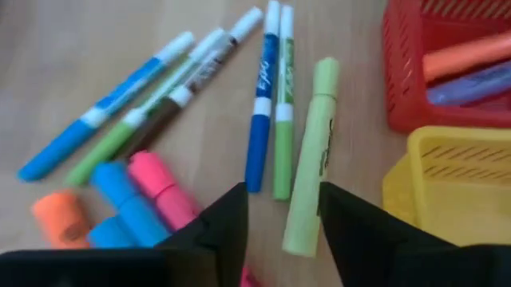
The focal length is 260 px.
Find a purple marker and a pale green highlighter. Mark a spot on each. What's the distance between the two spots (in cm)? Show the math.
Purple marker: at (471, 84), depth: about 16.0 cm
Pale green highlighter: at (310, 167), depth: about 14.9 cm
Gap across the image: about 11.5 cm
Depth gap = 16.0 - 14.9 = 1.1 cm
Straight-line distance = sqrt(gap across the image^2 + depth gap^2) = sqrt(11.5^2 + 1.1^2) = 11.6 cm
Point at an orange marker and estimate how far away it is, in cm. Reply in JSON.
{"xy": [468, 54], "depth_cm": 16.2}
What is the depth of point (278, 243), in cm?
15.2
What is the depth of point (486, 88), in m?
0.16
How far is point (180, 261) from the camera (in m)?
0.04
